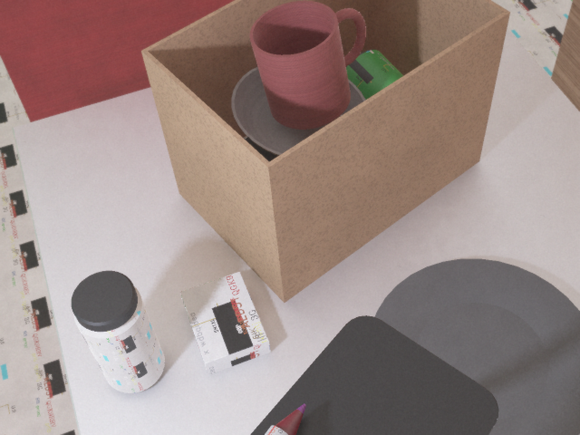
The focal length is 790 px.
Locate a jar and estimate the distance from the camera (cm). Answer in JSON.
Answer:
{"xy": [118, 331], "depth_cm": 68.7}

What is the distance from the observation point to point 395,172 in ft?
2.68

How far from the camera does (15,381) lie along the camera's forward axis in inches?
63.13

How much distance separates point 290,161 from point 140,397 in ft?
0.95

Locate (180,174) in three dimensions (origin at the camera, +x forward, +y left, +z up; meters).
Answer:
(0.884, 0.123, 0.048)

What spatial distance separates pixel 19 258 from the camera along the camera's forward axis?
1.79 metres

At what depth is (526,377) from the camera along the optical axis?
0.76m

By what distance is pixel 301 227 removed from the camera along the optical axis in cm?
75.9

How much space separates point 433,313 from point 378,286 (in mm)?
66

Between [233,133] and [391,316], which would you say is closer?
[233,133]

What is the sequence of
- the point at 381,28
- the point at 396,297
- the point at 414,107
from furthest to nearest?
1. the point at 381,28
2. the point at 396,297
3. the point at 414,107

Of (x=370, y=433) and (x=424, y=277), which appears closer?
(x=370, y=433)

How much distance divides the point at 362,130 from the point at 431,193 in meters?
0.22

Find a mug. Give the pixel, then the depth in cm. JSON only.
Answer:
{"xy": [310, 73], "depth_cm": 74.0}

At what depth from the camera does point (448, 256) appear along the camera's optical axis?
0.86 metres

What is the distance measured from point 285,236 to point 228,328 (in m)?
0.12

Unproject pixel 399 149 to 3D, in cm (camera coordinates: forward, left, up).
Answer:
(79.0, -11.0, 6.8)

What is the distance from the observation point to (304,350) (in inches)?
31.49

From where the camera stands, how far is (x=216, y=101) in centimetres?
86.9
